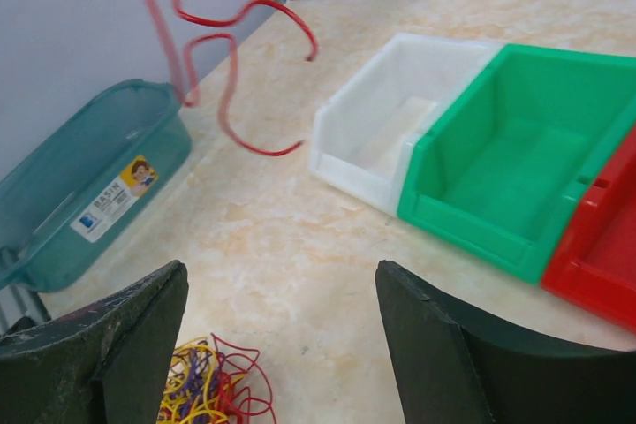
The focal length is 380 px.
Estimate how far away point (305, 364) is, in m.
0.32
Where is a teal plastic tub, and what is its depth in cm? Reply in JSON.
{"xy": [512, 154], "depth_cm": 36.1}
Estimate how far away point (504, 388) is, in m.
0.06
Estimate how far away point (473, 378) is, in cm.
7.3
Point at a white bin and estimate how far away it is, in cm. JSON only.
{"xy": [385, 108], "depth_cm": 44.9}
